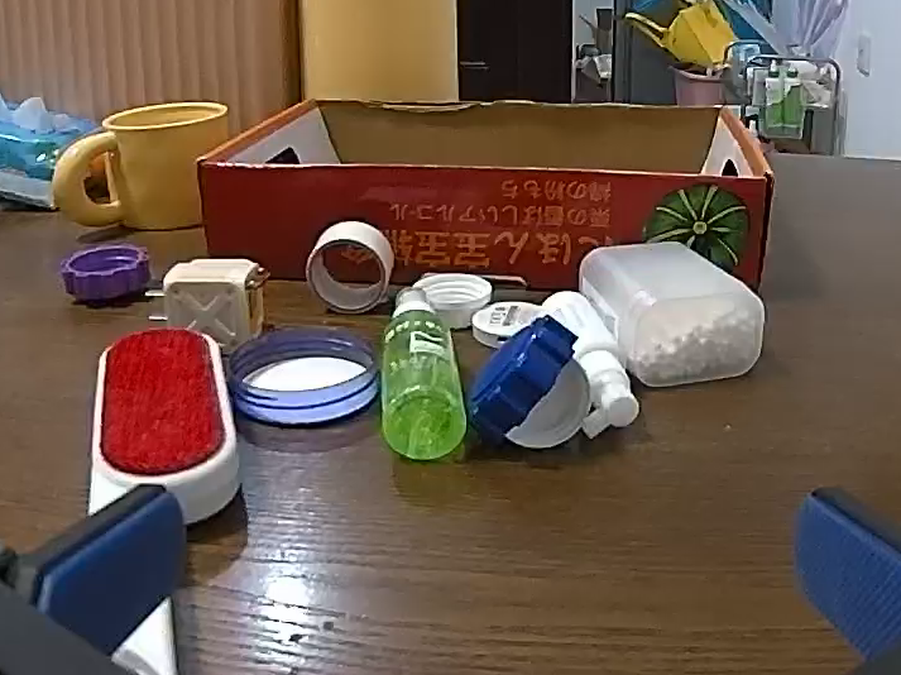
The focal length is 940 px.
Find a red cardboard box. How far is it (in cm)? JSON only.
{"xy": [490, 207], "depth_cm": 51.4}
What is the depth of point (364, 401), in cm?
39.8
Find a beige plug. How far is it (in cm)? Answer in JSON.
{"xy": [212, 304], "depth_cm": 44.1}
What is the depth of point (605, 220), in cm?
50.9
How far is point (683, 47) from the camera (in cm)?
288.9
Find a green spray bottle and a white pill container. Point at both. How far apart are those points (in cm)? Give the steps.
Green spray bottle: pixel (421, 392), depth ≈ 35.3 cm
White pill container: pixel (675, 314), depth ≈ 40.8 cm
Offset in the image plane ≈ 11.0 cm
Depth offset = 40.8 − 35.3 = 5.5 cm
Total distance = √(offset in the image plane² + depth offset²) = √(11.0² + 5.5²) = 12.3 cm
